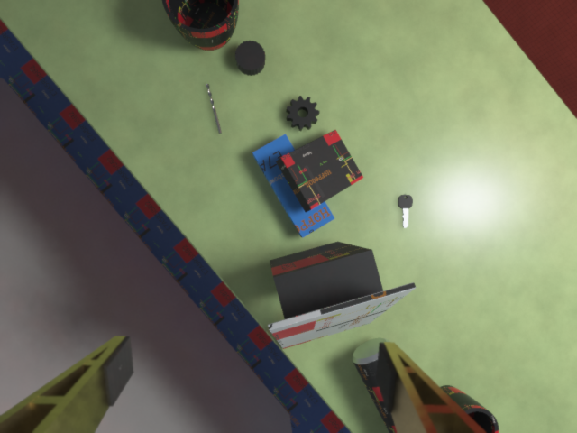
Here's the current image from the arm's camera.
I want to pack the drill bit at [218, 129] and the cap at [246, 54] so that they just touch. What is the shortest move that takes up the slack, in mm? 44
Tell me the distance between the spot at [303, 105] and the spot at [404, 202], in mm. 186
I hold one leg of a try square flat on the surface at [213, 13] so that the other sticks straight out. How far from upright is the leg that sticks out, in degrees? 0
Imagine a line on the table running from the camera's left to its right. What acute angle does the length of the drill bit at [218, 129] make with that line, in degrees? 75
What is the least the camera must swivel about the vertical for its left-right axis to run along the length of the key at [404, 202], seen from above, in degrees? 88
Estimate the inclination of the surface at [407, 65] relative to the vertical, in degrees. 90
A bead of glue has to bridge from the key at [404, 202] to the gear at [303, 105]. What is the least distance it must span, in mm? 148
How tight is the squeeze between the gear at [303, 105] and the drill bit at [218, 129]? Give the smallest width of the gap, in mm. 86
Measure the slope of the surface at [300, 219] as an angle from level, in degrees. 0
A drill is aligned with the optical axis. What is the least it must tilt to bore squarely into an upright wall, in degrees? 86
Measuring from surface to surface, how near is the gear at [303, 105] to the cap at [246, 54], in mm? 56
